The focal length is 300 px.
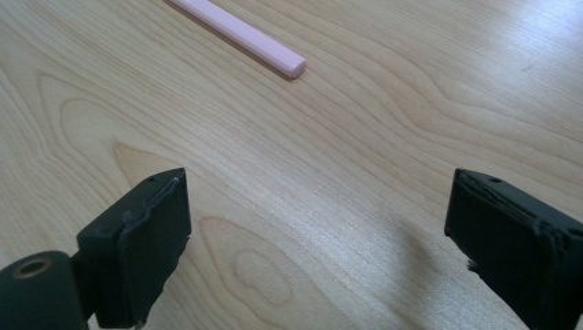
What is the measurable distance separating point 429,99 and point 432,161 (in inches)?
1.41

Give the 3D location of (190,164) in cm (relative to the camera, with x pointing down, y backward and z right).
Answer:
(0.0, -13.1, -4.4)

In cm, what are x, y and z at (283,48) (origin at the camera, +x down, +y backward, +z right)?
(-6.1, -15.6, -0.4)

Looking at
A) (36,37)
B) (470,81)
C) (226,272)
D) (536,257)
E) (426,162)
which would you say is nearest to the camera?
(536,257)

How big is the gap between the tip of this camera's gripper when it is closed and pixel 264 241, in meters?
0.030

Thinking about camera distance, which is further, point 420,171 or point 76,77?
point 76,77

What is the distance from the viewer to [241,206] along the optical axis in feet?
0.397

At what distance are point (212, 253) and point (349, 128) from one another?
81 mm

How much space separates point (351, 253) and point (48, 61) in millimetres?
188

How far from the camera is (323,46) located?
167 millimetres

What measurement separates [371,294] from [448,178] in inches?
2.35

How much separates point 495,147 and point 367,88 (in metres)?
0.064

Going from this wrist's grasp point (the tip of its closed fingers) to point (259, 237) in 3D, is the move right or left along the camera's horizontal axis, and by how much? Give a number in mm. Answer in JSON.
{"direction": "left", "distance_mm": 21}

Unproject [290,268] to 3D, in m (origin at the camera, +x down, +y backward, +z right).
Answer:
(0.038, -0.109, 0.000)

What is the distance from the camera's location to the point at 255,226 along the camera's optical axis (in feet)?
0.384

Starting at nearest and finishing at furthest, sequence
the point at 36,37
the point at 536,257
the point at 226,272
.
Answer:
the point at 536,257, the point at 226,272, the point at 36,37

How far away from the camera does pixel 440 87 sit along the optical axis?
15.1 cm

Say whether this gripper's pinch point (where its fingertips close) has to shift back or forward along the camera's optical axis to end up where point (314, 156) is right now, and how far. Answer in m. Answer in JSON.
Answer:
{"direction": "forward", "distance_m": 0.020}

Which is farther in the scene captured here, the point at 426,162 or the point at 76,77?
the point at 76,77

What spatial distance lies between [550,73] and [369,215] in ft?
0.423

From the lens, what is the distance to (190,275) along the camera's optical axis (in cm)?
10.8

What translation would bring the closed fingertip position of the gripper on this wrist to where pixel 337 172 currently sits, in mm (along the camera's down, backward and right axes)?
(-3, -16, 11)

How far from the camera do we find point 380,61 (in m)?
0.160

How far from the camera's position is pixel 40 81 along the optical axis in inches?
6.14

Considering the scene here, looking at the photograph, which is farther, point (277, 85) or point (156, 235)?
point (277, 85)

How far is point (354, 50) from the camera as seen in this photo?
165 mm

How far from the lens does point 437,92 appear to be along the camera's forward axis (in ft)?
0.488
